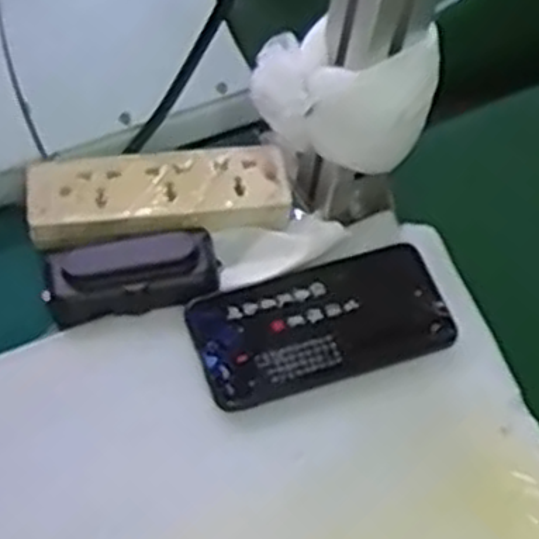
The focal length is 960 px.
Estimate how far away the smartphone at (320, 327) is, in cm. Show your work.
Opposite edges: (200, 360), (438, 288)
True size across the line of sight ≈ 15.2 cm
Size in pixels = sqrt((438 - 200)^2 + (360 - 288)^2) = 249 px
Distance from the camera = focal length * true size / size in pixels = 960 * 15.2 / 249 = 58.6 cm
